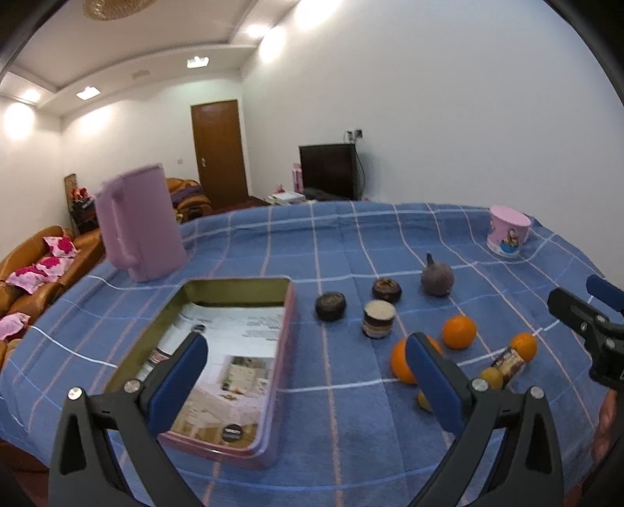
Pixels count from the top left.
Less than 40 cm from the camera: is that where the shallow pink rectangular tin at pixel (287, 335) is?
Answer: Yes
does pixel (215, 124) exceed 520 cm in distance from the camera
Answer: No
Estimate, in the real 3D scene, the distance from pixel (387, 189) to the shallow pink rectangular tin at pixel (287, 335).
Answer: Roughly 156.5 cm in a straight line.
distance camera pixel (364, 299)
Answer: I'd say 30.2 cm.
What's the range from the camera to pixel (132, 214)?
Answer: It's about 33.5 cm away.
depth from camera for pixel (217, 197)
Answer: That's 413.6 cm.
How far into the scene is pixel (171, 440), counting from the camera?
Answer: Somewhere near 11.4 cm.
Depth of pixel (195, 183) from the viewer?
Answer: Estimated at 345.1 cm.
